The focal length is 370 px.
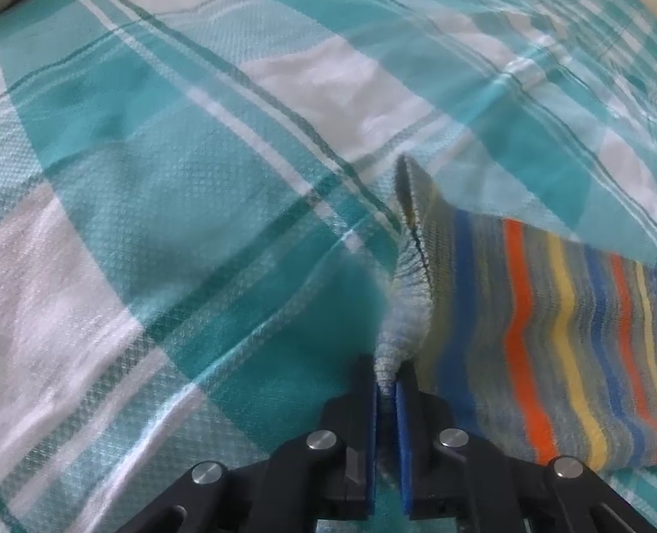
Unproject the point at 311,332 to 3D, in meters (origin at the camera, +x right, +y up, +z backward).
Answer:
(-0.005, -0.019, -0.108)

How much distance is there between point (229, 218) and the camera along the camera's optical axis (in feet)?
0.387

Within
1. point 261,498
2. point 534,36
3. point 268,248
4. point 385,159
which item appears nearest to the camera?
point 261,498

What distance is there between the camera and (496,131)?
17.9 cm

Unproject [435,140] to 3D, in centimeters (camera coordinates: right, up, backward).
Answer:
(4.9, 6.0, -16.1)

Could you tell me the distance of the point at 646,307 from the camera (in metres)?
0.152

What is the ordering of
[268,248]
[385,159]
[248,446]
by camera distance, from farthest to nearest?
[385,159] > [268,248] > [248,446]

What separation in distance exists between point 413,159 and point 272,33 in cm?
11.2

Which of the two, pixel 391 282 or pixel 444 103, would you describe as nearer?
pixel 391 282

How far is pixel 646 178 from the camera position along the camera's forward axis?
219 millimetres

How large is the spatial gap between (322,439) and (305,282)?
5.1cm

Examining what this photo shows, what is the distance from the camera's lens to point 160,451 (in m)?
0.082

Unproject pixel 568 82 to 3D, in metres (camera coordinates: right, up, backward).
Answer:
(0.221, 0.180, -0.264)

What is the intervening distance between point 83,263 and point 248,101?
0.093m

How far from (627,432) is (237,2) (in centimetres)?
31.8

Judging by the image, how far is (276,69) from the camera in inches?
6.26

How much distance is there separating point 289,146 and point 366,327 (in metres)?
0.075

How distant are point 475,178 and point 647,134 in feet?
1.221

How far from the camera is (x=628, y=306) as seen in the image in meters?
0.148

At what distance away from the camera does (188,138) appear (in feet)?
0.424

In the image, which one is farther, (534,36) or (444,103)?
(534,36)

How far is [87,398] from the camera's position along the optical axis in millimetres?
83
